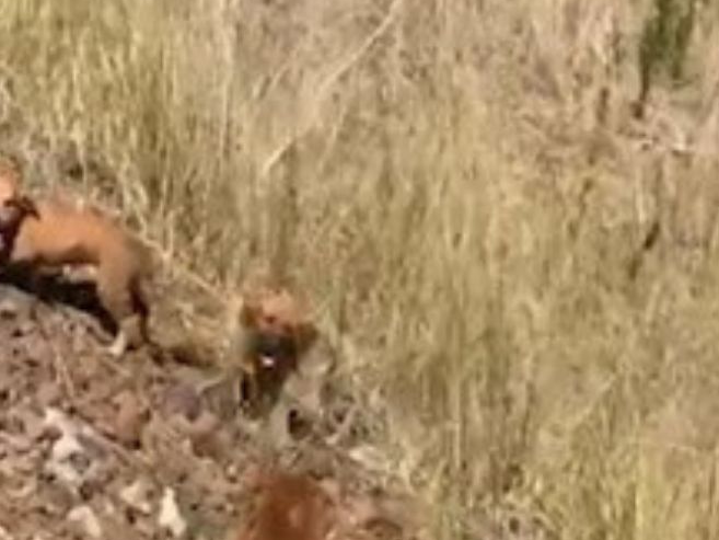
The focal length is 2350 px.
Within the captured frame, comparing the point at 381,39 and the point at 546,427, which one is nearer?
the point at 546,427

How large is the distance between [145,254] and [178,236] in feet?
0.34

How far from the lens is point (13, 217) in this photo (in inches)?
79.3

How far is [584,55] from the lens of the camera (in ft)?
8.91

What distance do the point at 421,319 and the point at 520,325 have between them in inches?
3.5

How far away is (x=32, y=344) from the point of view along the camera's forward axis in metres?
2.00

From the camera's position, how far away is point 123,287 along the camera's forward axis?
6.72ft

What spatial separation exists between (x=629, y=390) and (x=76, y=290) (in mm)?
482

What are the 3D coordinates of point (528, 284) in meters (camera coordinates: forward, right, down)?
(2.19, 0.15, 0.01)

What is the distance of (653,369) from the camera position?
2059 mm

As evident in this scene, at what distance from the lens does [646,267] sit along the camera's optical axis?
2175 mm

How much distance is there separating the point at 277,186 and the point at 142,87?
0.17 m

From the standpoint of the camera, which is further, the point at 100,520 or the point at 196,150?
the point at 196,150

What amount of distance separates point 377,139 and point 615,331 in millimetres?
336

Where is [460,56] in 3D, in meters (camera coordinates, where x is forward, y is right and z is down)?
(2.57, 0.11, -0.23)

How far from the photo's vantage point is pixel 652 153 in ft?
7.94

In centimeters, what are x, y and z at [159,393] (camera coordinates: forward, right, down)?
(201, -17, 11)

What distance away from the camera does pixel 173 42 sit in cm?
229

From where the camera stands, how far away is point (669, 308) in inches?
82.6

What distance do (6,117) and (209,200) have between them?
21cm
